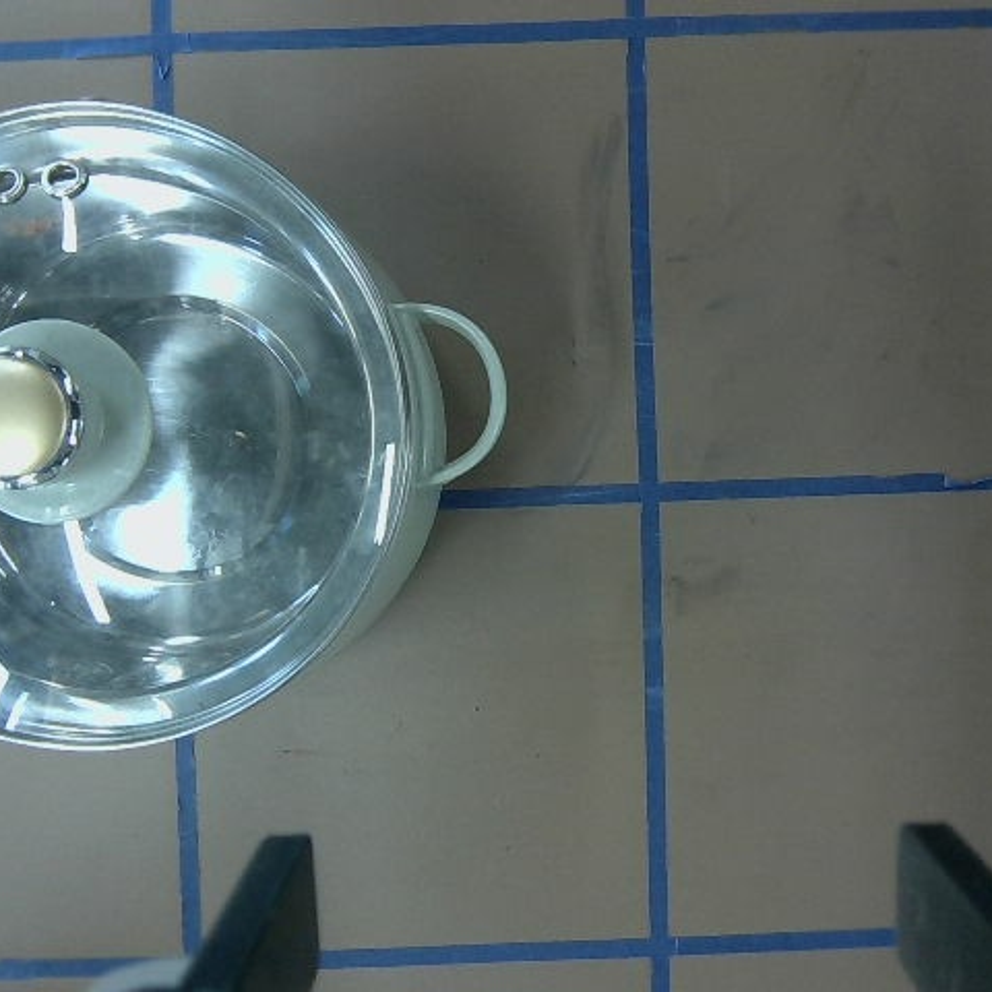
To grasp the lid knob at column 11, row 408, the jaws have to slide left.
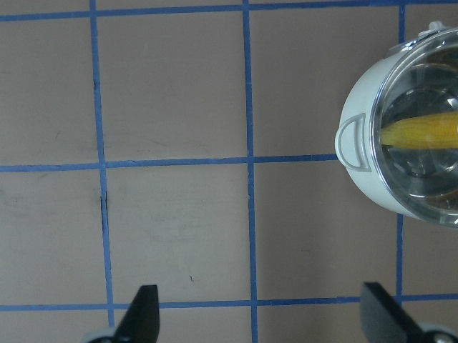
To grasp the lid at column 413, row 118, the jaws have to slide right.
